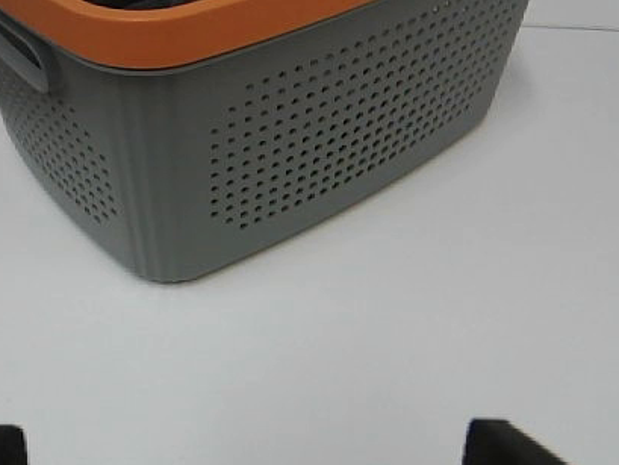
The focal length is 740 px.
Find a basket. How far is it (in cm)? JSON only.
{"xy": [195, 131], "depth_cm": 37.9}
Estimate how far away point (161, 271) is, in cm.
46.0
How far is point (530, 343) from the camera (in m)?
0.45
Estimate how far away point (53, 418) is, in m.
0.41
